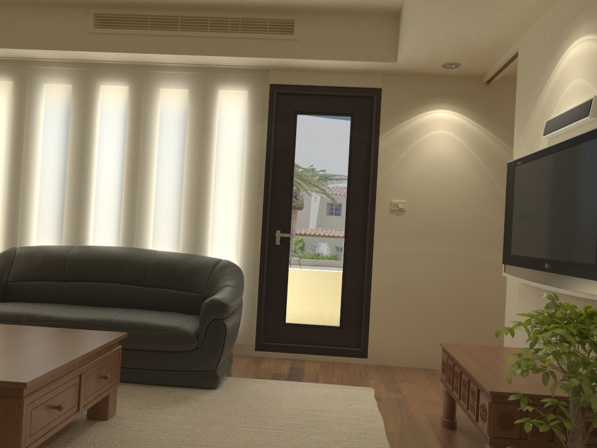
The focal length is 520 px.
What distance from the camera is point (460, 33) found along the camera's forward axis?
12.0 feet

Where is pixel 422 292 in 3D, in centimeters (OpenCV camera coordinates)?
(110, 61, 458)

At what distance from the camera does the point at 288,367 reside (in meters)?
4.33

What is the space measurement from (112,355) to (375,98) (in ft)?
10.0

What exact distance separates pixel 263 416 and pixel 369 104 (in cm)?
283

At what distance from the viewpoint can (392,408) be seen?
11.4 feet

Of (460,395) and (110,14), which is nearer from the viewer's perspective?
(460,395)

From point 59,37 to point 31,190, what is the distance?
4.59 feet

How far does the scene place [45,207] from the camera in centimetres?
477

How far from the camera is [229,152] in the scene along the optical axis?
4.68 m

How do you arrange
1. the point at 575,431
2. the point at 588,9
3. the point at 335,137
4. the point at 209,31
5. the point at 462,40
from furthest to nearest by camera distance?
the point at 335,137 > the point at 209,31 > the point at 462,40 > the point at 588,9 > the point at 575,431

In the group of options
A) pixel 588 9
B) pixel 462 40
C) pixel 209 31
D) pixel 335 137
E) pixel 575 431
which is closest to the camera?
pixel 575 431

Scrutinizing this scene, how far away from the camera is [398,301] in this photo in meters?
4.59

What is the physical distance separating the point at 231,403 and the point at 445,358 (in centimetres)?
140

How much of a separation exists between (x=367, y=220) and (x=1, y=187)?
3389mm

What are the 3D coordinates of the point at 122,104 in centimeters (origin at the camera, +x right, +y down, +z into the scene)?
(-161, -109, 474)

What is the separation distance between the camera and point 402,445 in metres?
2.85

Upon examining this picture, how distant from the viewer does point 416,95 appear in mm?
4611

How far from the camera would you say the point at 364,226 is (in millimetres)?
4643

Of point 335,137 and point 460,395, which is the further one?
point 335,137

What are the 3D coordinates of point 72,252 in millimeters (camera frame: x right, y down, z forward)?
(-1922, 241, 4397)

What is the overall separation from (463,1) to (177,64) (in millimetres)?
2599
